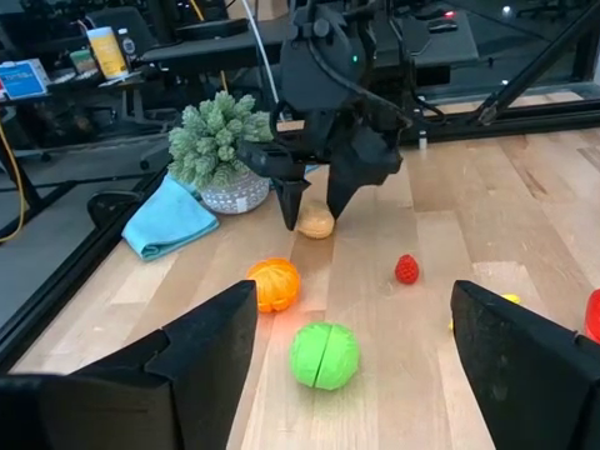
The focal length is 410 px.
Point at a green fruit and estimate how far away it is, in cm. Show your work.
Position in the image: (325, 350)
Opposite edges: (290, 356), (359, 356)
Size in pixels = 359 - 290 = 69 px
Actual size ≈ 5.0 cm
Depth = focal length × actual size / size in pixels = 410 × 5.0 / 69 = 29.7 cm
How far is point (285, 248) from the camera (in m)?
0.461
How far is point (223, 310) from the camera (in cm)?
8.3
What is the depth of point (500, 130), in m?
0.621
